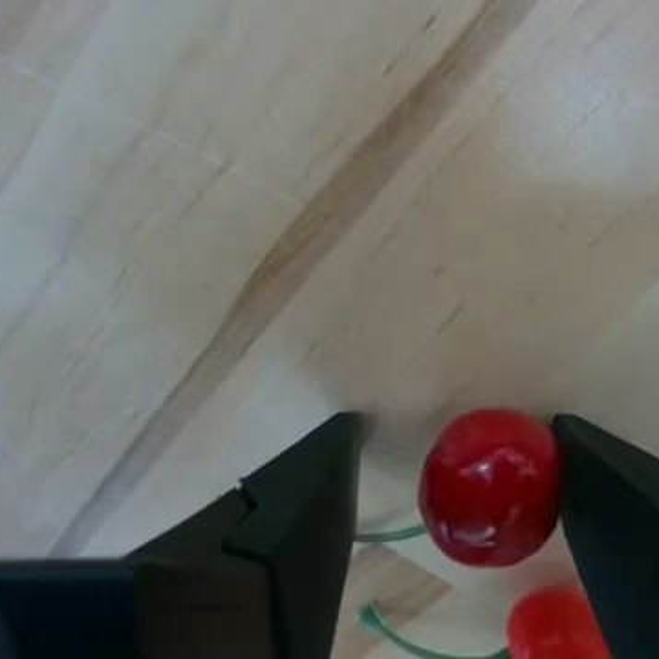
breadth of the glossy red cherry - 2.2 centimeters
